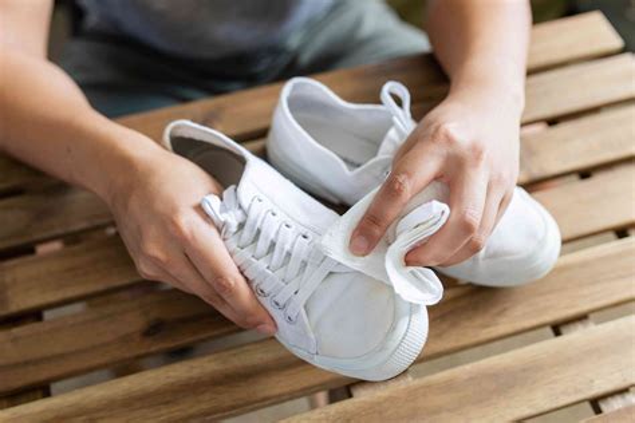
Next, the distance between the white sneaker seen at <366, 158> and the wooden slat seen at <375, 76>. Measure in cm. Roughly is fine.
Roughly 11 centimeters.
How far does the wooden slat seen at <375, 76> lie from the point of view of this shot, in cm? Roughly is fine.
Somewhere near 111 centimeters.
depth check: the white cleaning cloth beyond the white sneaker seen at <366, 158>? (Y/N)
N
